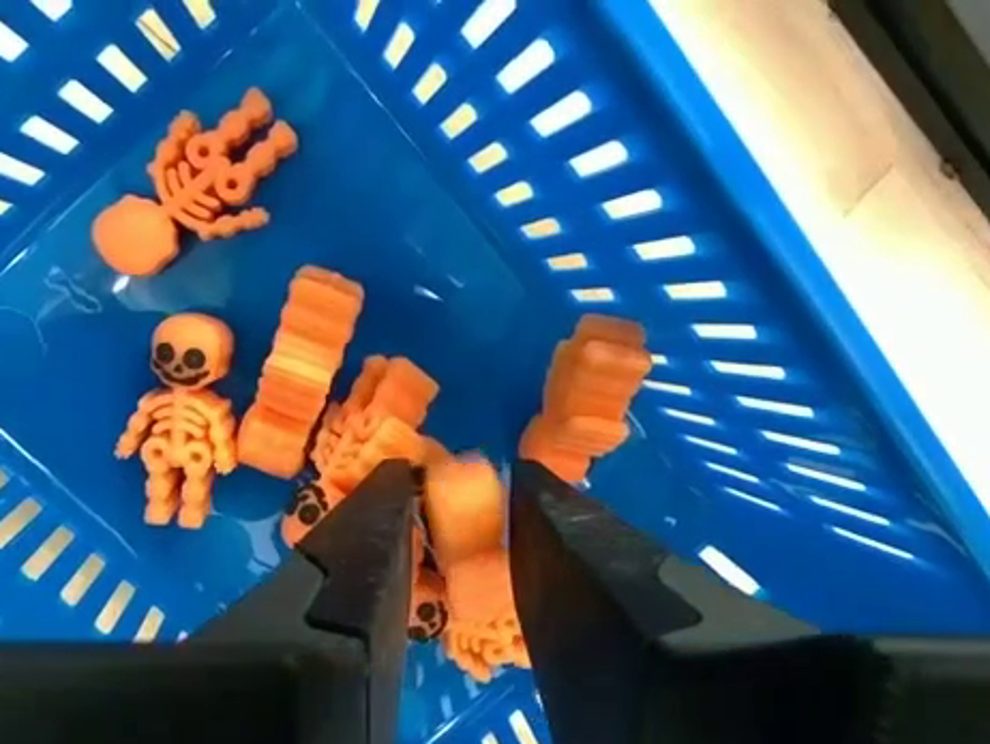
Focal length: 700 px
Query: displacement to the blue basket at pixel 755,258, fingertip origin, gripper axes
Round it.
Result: Your fingertips get to the blue basket at pixel 755,258 if you move the hand 3cm to the right, 4cm up and 2cm back.
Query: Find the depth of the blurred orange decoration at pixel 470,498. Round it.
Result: The estimated depth of the blurred orange decoration at pixel 470,498 from the camera is 11cm.
